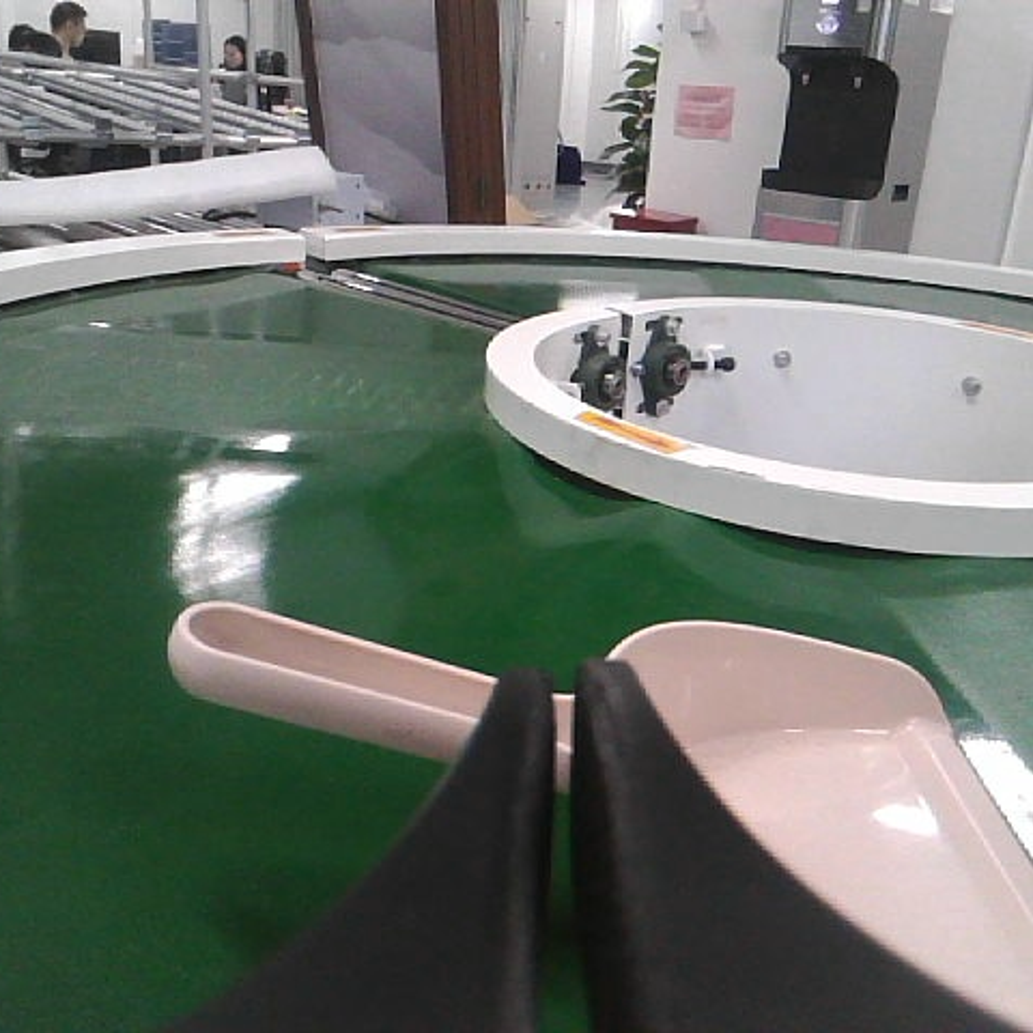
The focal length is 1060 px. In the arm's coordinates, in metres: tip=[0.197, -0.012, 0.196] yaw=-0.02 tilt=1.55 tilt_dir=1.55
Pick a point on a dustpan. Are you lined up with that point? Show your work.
Dustpan: pixel (801, 797)
Where the gripper would land if it went straight down: below the image
Error right in the image ≈ 0.105 m
Error up in the image ≈ 0.215 m
Image right, in the arm's axes = (cos(yaw), sin(yaw)) = (cos(-0.02), sin(-0.02)) = (1.000, -0.020)
Image up, in the arm's axes = (-sin(yaw), cos(yaw)) = (0.020, 1.000)
Move = error right · image right + error up · image up = 0.105 · (1.000, -0.020) + 0.215 · (0.020, 1.000) = (0.109, 0.213) m
New position = tip + move = (0.197, -0.012) + (0.109, 0.213) = (0.306, 0.201) m
Length of the move = √(0.109² + 0.213²) = 0.239 m
Lined up (within 0.02 m)? 0.239 ≥ 0.02, so no
